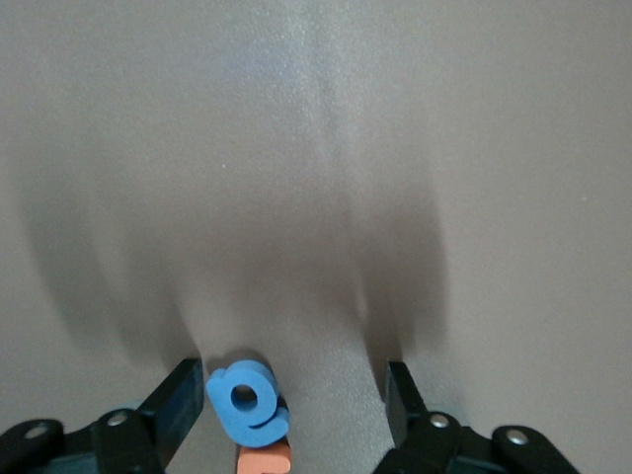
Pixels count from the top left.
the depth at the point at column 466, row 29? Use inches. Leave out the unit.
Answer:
5.1
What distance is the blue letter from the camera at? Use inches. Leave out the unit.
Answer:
5.9
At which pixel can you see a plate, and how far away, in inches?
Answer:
Not in this picture.
